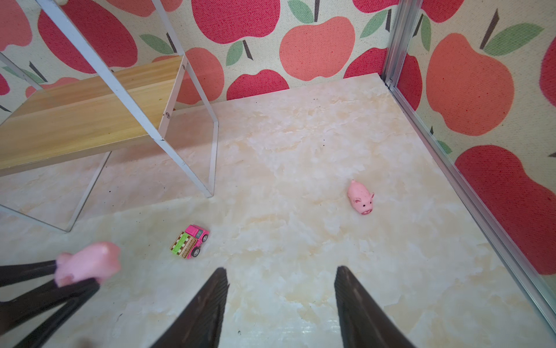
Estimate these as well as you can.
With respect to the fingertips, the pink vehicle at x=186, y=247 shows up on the left side of the frame.
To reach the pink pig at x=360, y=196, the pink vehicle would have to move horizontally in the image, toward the right.
